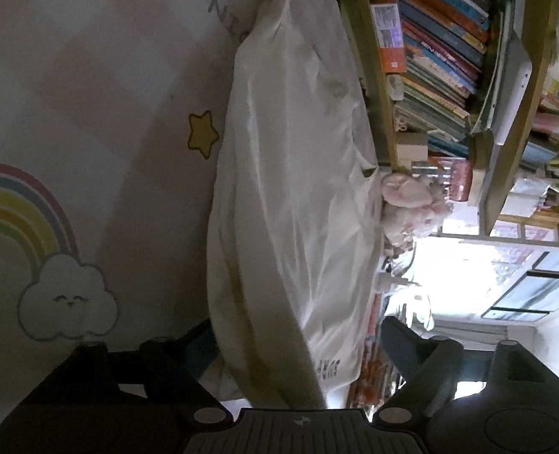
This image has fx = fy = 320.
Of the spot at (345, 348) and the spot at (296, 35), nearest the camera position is the spot at (296, 35).
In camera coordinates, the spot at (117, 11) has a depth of 8.4 cm.
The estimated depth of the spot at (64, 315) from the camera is 8.9 cm.
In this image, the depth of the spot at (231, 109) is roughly 15.5 cm.
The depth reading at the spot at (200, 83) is 13.9 cm.
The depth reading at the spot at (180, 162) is 14.0 cm.
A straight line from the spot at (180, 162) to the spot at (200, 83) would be 4.0 cm long.
